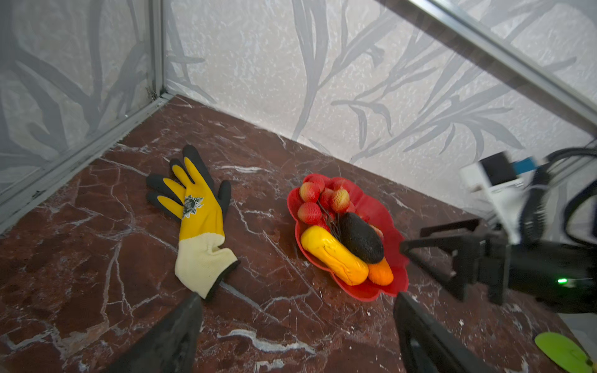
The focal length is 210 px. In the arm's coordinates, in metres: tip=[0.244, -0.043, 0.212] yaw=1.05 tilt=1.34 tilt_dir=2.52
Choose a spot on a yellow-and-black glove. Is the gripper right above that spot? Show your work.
Yellow-and-black glove: pixel (191, 204)
Spot straight below the gripper: below the picture
Offset right in the picture ≈ -0.092 m
Offset up in the picture ≈ 0.177 m
Picture right, in the arm's axes = (cos(yaw), sin(yaw)) = (cos(1.05), sin(1.05)) = (0.498, 0.867)
Picture up, in the arm's axes = (-sin(yaw), cos(yaw)) = (-0.867, 0.498)
Move = offset right × picture right + offset up × picture up = -0.092 × (0.498, 0.867) + 0.177 × (-0.867, 0.498) = (-0.199, 0.008) m
Goal = tip + move = (0.244, -0.043) + (-0.199, 0.008) = (0.045, -0.035) m
Distance to move = √((-0.199)² + 0.008²) = 0.199 m
Lined up (within 0.02 m)? 0.199 ≥ 0.02, so no
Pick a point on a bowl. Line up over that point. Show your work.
Bowl: pixel (365, 292)
Spot straight below the gripper: below the picture
Offset right in the picture ≈ 0.184 m
Offset up in the picture ≈ 0.102 m
Picture right, in the arm's axes = (cos(yaw), sin(yaw)) = (cos(1.05), sin(1.05)) = (0.498, 0.867)
Picture up, in the arm's axes = (-sin(yaw), cos(yaw)) = (-0.867, 0.498)
Move = offset right × picture right + offset up × picture up = 0.184 × (0.498, 0.867) + 0.102 × (-0.867, 0.498) = (0.003, 0.210) m
Goal = tip + move = (0.244, -0.043) + (0.003, 0.210) = (0.247, 0.167) m
Distance to move = √(0.003² + 0.210²) = 0.210 m
Lined up to begin with (within 0.02 m)? 0.210 ≥ 0.02, so no
